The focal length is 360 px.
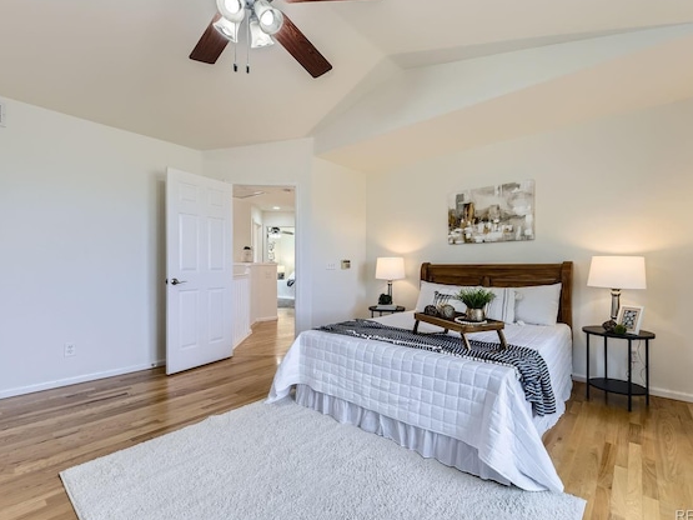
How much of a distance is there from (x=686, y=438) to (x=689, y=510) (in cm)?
89

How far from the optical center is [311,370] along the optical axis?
9.02 ft

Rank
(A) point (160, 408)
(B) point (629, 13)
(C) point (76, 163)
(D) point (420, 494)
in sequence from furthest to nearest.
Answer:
1. (C) point (76, 163)
2. (A) point (160, 408)
3. (B) point (629, 13)
4. (D) point (420, 494)

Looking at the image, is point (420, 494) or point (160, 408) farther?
point (160, 408)

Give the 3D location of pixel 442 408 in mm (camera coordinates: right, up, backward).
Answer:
(544, -833, -2041)

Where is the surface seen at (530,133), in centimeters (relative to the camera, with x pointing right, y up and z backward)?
(185, 127, -362)

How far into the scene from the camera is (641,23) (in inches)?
84.9

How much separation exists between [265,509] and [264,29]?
2.52 m

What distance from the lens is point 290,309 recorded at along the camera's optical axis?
29.2 feet

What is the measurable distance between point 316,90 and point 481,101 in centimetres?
155

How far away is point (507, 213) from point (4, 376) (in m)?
4.86

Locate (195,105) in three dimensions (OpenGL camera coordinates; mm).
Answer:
(-1457, 1491, -3572)

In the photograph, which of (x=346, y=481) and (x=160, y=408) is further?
(x=160, y=408)

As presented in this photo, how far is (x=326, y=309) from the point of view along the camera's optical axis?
4.59 meters

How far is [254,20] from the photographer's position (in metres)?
2.19

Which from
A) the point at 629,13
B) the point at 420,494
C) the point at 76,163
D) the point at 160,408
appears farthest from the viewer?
the point at 76,163

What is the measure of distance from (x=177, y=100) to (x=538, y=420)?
388 centimetres

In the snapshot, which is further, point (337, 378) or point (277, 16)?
point (337, 378)

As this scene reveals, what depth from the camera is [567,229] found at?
11.4 ft

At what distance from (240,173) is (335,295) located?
1.91m

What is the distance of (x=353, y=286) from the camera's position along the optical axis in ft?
16.5

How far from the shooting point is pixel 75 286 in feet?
11.5

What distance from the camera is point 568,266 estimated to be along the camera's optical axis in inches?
132
